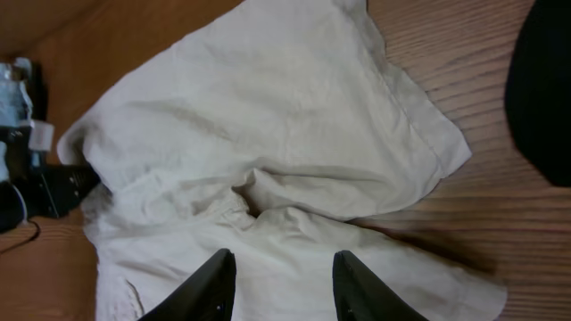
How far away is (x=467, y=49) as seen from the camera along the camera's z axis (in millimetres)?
245

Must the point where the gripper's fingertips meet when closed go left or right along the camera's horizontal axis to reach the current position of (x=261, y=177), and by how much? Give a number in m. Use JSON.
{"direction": "left", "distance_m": 0.024}

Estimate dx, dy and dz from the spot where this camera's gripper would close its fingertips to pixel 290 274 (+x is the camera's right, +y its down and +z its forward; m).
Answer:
(0.009, 0.094, 0.228)

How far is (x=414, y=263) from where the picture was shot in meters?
0.260

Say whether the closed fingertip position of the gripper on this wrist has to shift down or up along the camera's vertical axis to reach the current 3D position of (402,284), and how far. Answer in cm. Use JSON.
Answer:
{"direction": "down", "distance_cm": 8.2}

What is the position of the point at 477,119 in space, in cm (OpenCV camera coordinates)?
(16.5, -3.3, 24.2)

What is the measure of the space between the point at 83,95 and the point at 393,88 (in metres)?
0.527

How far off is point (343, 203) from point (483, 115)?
0.478 feet

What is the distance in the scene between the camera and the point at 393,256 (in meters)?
0.268

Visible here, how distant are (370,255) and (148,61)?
0.395 metres

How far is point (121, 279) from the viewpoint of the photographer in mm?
438

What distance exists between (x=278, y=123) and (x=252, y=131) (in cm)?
3.6

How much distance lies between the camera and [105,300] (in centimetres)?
45.9

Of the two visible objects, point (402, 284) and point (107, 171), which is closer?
point (402, 284)

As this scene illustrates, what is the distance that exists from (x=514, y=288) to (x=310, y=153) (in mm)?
208

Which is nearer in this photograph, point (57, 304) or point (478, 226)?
point (478, 226)

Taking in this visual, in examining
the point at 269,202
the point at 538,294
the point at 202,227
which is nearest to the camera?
the point at 538,294

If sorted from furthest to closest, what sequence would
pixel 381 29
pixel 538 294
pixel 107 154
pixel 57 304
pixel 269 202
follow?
1. pixel 57 304
2. pixel 107 154
3. pixel 269 202
4. pixel 381 29
5. pixel 538 294

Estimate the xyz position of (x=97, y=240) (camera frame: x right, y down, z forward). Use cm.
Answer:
(-30.6, 13.4, 47.3)

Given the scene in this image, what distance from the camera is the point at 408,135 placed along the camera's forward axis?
0.878 feet

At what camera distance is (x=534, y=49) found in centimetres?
21.8

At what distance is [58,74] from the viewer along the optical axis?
1.833 ft

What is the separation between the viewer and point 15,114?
0.538 metres

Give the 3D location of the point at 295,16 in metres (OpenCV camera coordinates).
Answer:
(0.014, -0.159, 0.321)

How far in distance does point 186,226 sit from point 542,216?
366mm

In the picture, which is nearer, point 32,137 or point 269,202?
point 269,202

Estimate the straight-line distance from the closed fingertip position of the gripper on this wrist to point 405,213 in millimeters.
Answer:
209
